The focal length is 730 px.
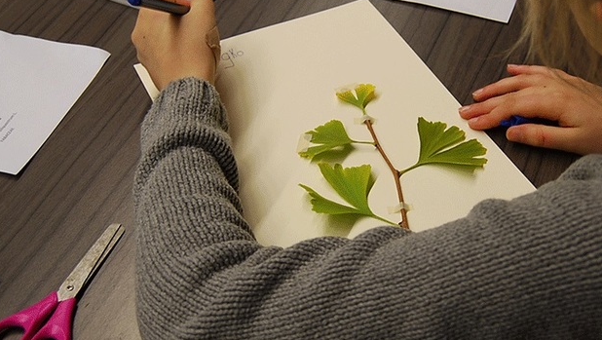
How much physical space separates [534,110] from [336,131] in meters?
0.20

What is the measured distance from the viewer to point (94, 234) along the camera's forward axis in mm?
691

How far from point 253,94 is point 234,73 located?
4cm

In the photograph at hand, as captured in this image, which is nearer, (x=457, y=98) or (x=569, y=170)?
(x=569, y=170)

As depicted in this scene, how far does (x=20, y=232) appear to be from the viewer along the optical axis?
70cm

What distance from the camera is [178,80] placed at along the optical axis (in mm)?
733

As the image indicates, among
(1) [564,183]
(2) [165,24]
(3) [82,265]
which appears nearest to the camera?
(1) [564,183]

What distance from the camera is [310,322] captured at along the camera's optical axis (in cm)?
51

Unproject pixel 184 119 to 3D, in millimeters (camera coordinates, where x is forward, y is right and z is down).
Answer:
(685, -107, -47)

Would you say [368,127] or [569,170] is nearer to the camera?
[569,170]

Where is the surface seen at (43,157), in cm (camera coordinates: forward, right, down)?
(76, -26, -1)

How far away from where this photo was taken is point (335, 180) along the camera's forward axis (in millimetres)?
677

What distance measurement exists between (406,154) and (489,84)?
5.3 inches

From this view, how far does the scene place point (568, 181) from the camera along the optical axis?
0.49m

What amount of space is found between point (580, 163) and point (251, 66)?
0.40m

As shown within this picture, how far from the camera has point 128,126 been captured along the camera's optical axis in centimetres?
78

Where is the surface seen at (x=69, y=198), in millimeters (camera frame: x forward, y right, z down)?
(722, -219, 26)

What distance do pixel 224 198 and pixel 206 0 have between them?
29cm

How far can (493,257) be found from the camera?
469 mm

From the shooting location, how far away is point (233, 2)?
88 cm

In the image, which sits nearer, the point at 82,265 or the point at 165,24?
the point at 82,265

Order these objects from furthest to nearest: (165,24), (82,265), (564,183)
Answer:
(165,24) → (82,265) → (564,183)

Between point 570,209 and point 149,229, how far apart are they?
338mm
